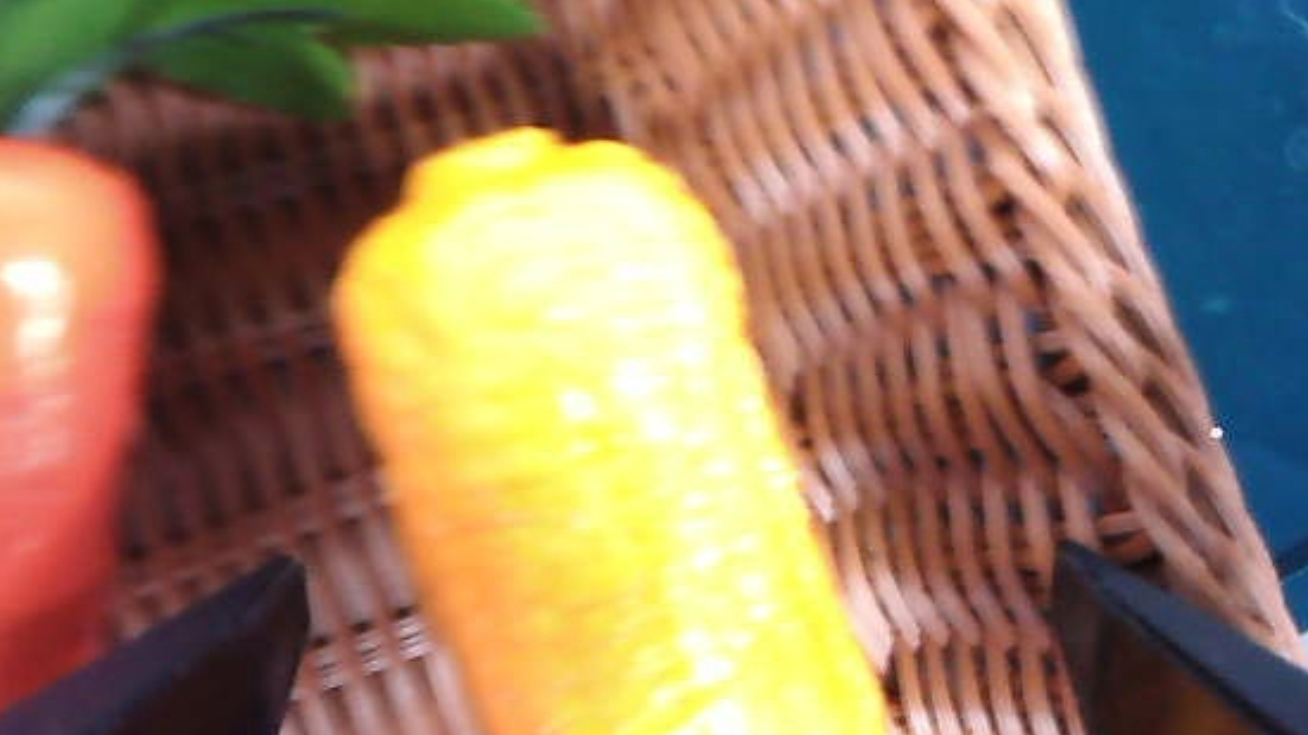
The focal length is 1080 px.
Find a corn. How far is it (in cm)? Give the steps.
Location: (619, 534)
Edges: (424, 610), (802, 481)
Size in pixels = sqrt((802 - 424)^2 + (610 - 481)^2) = 399 px
Physical size: about 4.6 cm
Depth = focal length * physical size / size in pixels = 1080 * 4.6 / 399 = 12.5 cm
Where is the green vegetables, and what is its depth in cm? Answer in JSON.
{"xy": [265, 13], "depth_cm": 12.8}
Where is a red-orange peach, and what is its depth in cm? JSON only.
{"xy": [13, 415], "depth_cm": 11.0}
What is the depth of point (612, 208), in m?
0.116
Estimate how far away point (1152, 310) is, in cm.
12.5
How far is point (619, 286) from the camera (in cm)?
11.4
